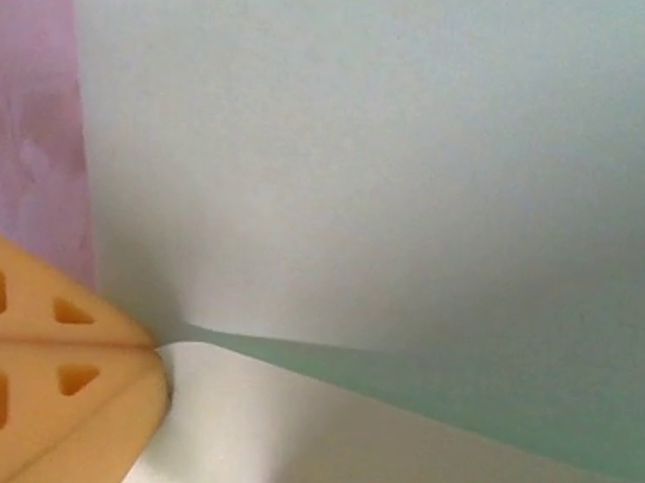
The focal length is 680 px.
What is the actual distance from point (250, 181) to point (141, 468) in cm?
5.6

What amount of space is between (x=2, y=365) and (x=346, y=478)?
0.05 meters

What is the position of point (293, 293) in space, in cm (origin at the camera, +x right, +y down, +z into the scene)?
(-0.4, 0.7, 8.5)

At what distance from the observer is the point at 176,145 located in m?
0.10

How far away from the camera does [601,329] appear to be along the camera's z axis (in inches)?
2.48

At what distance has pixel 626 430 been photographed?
2.46 inches

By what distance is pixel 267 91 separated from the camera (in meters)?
0.08

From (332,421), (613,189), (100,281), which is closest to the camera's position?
(613,189)

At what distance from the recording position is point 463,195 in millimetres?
70

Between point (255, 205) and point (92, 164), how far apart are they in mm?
38

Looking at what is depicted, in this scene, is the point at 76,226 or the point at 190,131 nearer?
the point at 190,131

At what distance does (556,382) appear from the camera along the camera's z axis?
2.60 inches

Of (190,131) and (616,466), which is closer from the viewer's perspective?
(616,466)

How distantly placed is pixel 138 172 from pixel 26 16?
0.133ft

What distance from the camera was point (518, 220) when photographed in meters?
0.07

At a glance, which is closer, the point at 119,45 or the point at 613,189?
the point at 613,189

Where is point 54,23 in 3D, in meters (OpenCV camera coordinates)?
(-0.045, -0.037, 0.112)

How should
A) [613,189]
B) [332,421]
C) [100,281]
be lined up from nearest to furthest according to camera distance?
[613,189] → [332,421] → [100,281]

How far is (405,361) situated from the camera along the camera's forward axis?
0.250ft

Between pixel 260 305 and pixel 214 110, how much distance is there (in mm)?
26

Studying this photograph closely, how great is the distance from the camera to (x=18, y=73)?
0.12 m

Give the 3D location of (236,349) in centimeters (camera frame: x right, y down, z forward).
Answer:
(-1.2, 1.5, 9.3)
